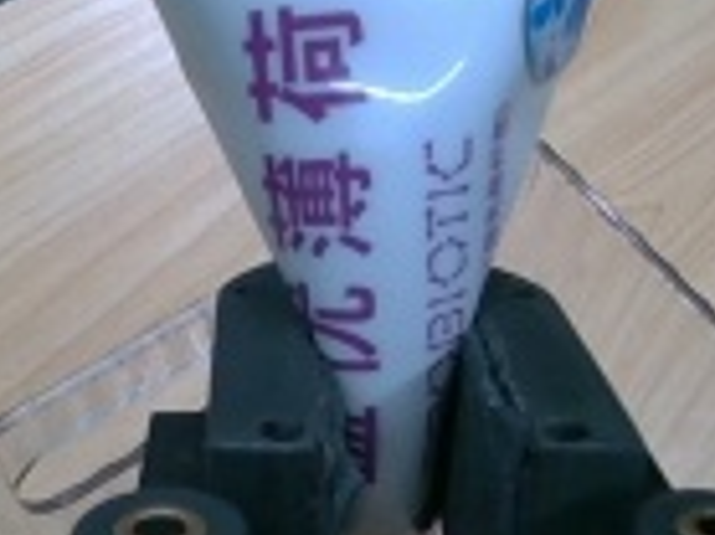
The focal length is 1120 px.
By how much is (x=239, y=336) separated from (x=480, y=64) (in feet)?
0.095

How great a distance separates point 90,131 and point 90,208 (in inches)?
1.13

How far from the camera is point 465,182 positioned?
0.273 feet

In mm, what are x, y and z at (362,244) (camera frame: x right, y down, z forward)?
(0, -2, 84)

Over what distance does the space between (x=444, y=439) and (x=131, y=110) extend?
9.29 inches

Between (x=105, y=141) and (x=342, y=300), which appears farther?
(x=105, y=141)

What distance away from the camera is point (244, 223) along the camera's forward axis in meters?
0.292

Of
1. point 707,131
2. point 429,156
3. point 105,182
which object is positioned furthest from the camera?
point 707,131

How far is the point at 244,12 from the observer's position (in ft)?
0.249

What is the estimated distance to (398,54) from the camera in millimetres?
77

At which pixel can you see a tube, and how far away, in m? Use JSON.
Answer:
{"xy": [367, 12], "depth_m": 0.076}

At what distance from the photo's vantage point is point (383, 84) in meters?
0.078

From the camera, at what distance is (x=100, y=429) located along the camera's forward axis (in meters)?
0.136

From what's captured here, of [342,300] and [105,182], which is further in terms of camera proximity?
[105,182]

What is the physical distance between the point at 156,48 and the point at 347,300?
0.260 meters

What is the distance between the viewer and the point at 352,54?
7.7 centimetres

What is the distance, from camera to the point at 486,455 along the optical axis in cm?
8.6

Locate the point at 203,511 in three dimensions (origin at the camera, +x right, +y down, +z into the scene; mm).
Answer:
(-10, 16, 73)
